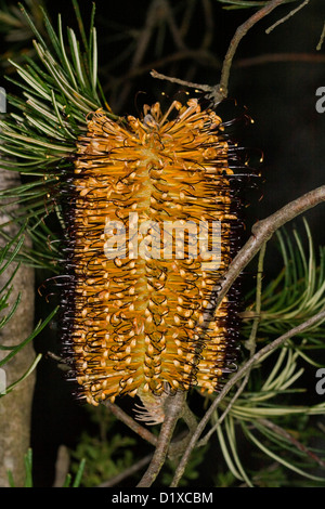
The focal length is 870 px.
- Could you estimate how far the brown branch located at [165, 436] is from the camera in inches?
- Roughly 14.1 in
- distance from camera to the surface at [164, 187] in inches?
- Roughly 13.7 in
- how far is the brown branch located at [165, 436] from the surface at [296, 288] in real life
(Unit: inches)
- Roughly 6.0 in
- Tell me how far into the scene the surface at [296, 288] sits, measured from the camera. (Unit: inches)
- Roughly 18.9 in
